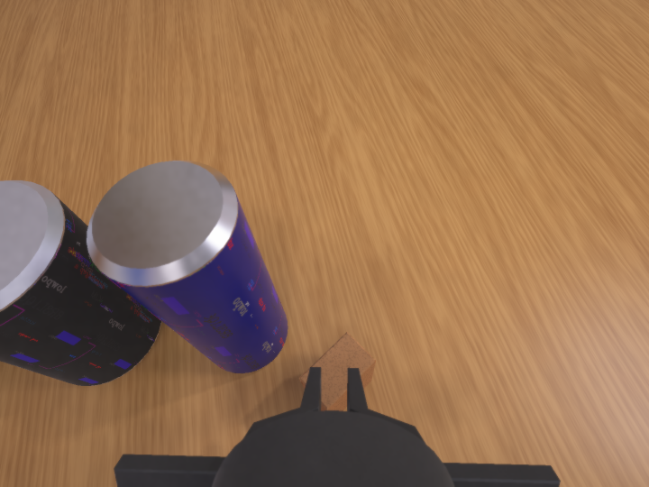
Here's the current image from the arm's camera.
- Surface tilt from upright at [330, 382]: 90 deg
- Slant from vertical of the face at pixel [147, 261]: 90 deg
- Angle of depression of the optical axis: 59 deg
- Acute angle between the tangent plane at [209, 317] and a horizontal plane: 90 deg
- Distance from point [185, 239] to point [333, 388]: 3.9 inches
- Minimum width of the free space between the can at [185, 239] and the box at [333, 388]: 1.2 inches
